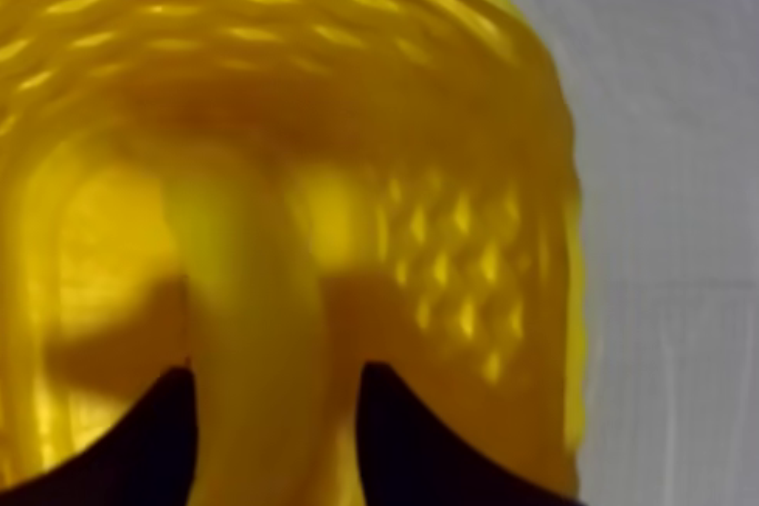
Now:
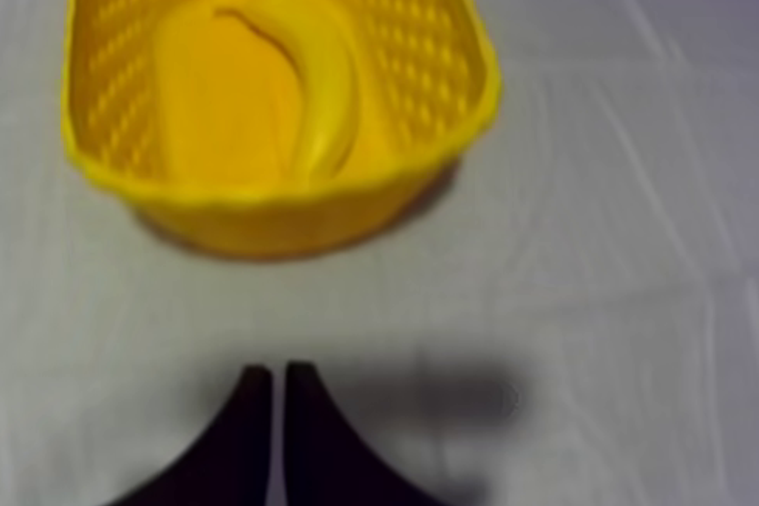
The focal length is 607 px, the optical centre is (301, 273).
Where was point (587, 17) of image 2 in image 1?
[704, 217]
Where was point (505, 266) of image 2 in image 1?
out of view
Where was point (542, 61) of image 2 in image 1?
[626, 305]
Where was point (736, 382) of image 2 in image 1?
out of view
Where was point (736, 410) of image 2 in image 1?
out of view
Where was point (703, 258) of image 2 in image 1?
out of view
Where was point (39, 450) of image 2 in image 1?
out of view
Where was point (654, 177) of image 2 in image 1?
[689, 481]
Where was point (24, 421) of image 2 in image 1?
out of view
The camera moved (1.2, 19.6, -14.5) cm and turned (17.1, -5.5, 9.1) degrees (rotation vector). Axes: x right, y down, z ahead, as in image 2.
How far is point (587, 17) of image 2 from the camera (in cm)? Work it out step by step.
Same point in image 1: (704, 217)
Lens distortion: too large to triangulate
Depth: about 37.4 cm
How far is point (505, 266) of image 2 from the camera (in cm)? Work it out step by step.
Same point in image 1: out of view, so can't triangulate
Depth: about 31.1 cm
